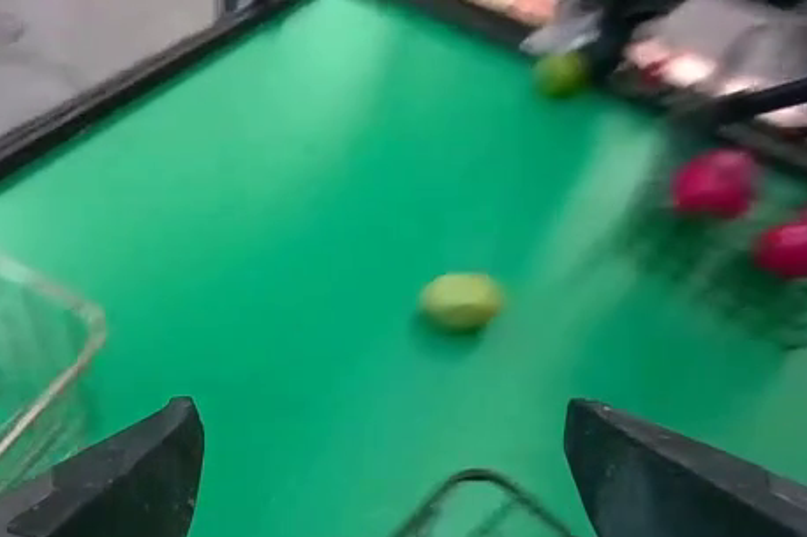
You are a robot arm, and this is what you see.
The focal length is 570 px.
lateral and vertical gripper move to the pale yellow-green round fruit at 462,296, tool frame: 8 cm to the right, then 7 cm down.
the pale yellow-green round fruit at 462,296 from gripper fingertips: 33 cm.
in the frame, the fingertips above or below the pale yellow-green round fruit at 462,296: Below.
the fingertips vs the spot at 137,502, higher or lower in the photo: Higher.
